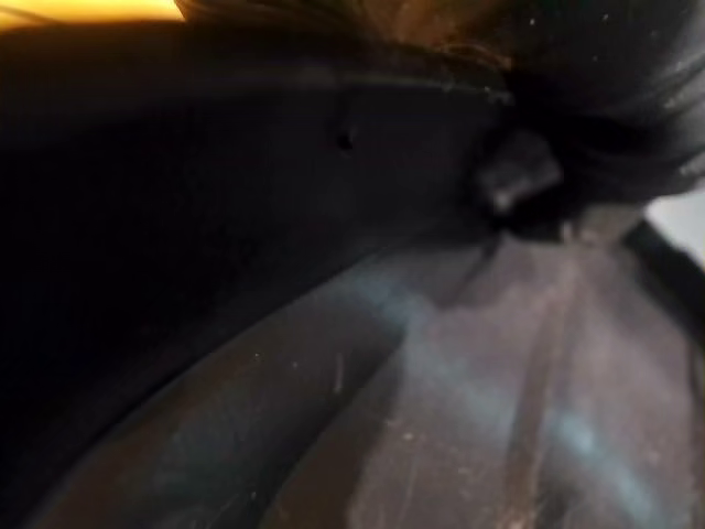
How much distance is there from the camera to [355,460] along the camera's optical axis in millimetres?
69

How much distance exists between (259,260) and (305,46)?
1.32 inches

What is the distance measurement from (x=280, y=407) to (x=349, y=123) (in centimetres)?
5.4

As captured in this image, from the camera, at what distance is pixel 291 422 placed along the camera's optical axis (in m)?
0.066

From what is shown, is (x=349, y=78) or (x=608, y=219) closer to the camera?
(x=349, y=78)

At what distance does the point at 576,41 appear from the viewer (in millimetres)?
48

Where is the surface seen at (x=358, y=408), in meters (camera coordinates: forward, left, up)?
(0.076, 0.001, -0.031)

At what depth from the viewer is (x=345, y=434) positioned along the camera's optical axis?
0.233 ft

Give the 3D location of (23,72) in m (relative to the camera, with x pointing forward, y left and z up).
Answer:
(0.032, 0.033, 0.020)

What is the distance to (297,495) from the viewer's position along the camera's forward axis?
0.062 meters

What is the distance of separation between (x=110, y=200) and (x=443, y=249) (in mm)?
79

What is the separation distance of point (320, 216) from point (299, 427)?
0.042 metres

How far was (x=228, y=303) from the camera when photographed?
2.26 inches

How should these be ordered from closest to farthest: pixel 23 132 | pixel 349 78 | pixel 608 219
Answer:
pixel 23 132
pixel 349 78
pixel 608 219

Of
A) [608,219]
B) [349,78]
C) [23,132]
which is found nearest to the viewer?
[23,132]

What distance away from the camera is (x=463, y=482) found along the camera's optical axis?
76 millimetres

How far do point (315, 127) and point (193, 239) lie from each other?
2.6cm

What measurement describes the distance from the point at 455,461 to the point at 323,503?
0.033 metres

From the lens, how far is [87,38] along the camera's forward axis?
35 millimetres

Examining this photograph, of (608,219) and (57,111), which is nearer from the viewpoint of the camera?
(57,111)

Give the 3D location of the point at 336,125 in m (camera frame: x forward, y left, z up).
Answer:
(0.058, 0.004, 0.026)

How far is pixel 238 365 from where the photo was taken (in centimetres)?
6.2

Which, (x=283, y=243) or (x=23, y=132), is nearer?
(x=23, y=132)
